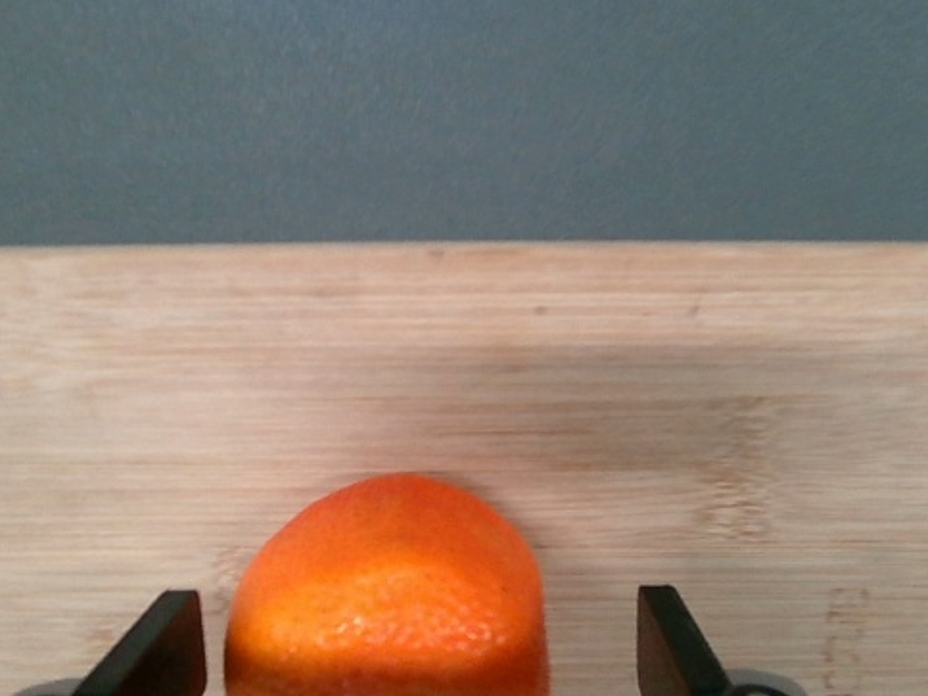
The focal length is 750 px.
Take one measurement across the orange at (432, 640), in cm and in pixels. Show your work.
True size ≈ 6.0 cm
Endpoints: (227, 640), (545, 640)
Size in pixels = 545 - 227 = 318 px
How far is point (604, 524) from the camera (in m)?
0.181
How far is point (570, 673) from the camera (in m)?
0.190
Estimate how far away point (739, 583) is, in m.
0.184
